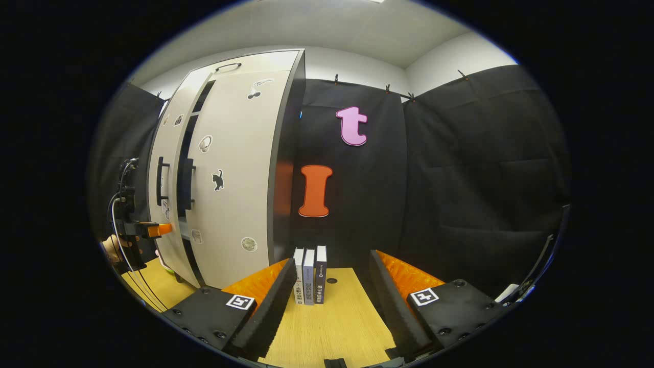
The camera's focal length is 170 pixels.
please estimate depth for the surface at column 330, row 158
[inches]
I'd say 35.6 in.
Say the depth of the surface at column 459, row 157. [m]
0.670 m or so.
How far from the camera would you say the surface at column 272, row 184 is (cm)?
Somewhere near 38.5 cm.
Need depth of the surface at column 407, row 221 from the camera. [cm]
95.3 cm, roughly.
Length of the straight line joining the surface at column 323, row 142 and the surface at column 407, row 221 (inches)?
Straight line: 30.3 in.
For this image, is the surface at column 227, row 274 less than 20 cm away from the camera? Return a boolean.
false
